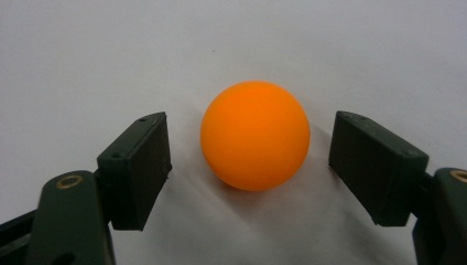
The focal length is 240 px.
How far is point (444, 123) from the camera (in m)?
0.10
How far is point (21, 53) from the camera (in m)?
0.14
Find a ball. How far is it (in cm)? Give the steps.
Pixel: (254, 144)
Endpoints: (255, 81), (255, 191)
Size in pixels = 191 − 81 = 110 px
Physical size ≈ 3.8 cm
Depth = focal length × physical size ÷ size in pixels = 240 × 3.8 ÷ 110 = 8.3 cm
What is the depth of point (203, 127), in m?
0.08
